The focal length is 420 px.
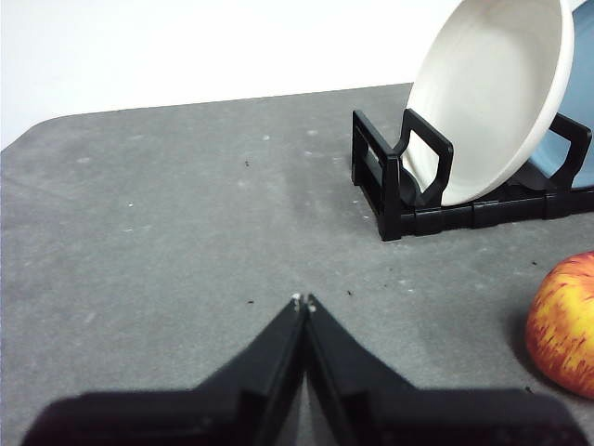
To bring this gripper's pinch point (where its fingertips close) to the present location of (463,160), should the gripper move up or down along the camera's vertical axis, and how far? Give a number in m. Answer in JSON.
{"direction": "up", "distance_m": 0.085}

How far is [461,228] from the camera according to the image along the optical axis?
0.377m

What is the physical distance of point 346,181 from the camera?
462 mm

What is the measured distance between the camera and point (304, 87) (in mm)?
767

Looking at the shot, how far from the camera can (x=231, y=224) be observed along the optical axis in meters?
0.399

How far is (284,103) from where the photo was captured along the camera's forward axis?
715 millimetres

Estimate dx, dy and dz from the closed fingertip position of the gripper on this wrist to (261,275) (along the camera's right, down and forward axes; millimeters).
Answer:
(-34, 14, 200)

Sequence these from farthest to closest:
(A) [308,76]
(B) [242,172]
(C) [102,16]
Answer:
(A) [308,76]
(C) [102,16]
(B) [242,172]

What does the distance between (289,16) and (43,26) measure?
0.385 metres

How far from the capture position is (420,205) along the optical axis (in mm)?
365

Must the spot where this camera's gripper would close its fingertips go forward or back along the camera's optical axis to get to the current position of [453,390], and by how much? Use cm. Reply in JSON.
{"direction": "back", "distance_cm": 7.5}

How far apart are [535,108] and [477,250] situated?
0.116m

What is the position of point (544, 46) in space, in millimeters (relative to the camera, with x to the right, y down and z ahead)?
(183, -134, 322)

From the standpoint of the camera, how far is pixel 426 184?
40.6cm

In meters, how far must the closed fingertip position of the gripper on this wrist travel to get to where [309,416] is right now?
0.127

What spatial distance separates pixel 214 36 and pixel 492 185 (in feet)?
1.821

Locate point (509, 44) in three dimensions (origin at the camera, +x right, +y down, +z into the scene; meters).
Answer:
(0.176, -0.155, 0.365)

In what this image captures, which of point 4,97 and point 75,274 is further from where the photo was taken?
point 4,97

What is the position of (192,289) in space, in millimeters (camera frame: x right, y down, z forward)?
(-85, 50, 322)

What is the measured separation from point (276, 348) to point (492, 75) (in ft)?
1.210

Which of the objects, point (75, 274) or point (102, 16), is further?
point (102, 16)

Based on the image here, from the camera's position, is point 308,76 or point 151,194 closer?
point 151,194

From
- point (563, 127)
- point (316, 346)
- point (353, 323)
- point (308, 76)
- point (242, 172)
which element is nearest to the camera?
point (316, 346)

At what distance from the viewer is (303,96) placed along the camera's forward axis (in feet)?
2.433

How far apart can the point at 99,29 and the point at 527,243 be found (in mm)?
682

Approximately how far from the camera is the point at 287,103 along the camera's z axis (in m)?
0.714

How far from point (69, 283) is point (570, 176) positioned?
42.8cm
